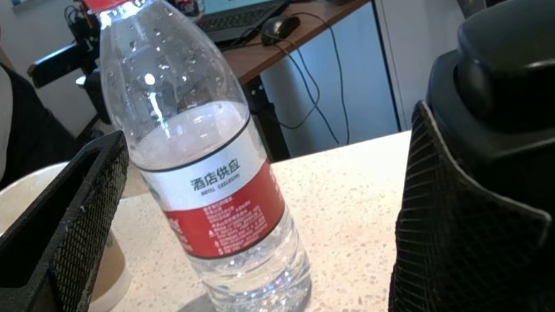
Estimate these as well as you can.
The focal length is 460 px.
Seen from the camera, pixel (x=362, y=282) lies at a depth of 10.8 inches.
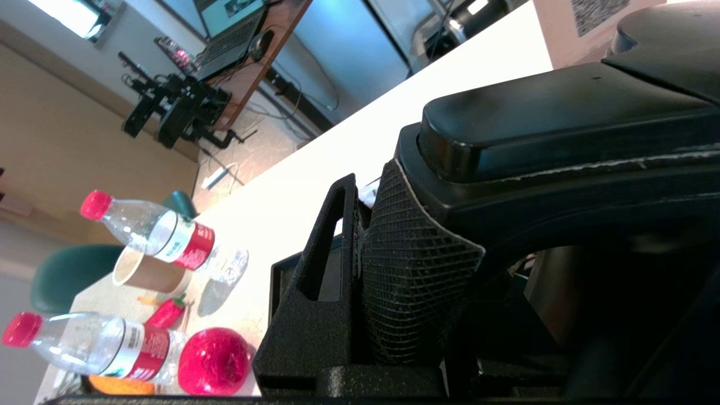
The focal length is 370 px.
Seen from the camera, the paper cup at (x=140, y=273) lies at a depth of 21.4 inches.
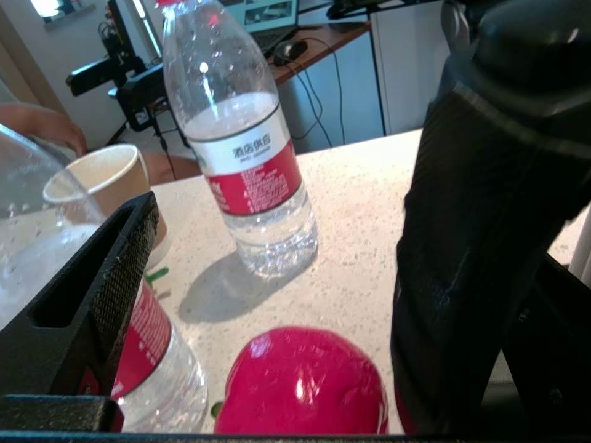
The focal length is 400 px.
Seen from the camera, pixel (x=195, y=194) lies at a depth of 17.1 inches.
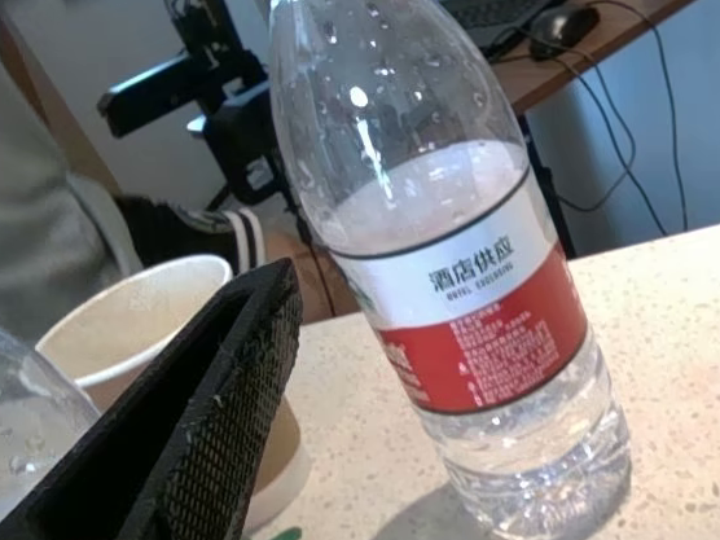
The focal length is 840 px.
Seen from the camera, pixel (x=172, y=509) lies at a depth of 3.5 inches.
